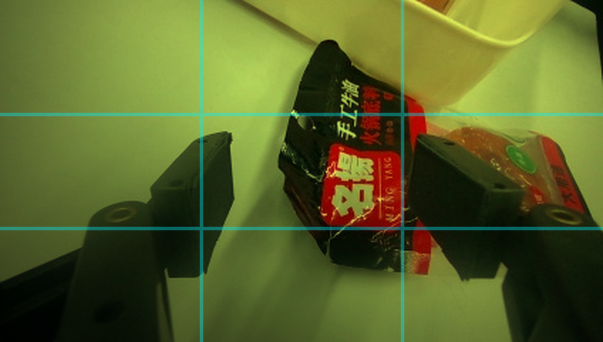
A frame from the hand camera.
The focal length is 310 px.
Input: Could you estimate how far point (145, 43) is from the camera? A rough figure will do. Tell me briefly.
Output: The camera depth at point (145, 43) is 0.16 m.
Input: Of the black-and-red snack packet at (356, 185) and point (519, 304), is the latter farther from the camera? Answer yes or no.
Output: No
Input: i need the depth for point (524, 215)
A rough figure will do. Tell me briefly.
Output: In camera coordinates, point (524, 215) has a depth of 0.07 m.
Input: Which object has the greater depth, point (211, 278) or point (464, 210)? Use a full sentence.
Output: Checking point (211, 278) against point (464, 210), the farther from the camera turns out to be point (211, 278).
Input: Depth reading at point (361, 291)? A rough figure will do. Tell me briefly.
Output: The range from the camera to point (361, 291) is 0.12 m.
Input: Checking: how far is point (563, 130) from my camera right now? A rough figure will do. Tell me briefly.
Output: By my estimate, point (563, 130) is 0.21 m from the camera.
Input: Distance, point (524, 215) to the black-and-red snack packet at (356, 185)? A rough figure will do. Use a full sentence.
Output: The estimated distance from the black-and-red snack packet at (356, 185) to point (524, 215) is 0.06 m.
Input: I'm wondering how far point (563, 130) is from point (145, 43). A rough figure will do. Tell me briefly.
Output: As the crow flies, point (145, 43) to point (563, 130) is 0.27 m.
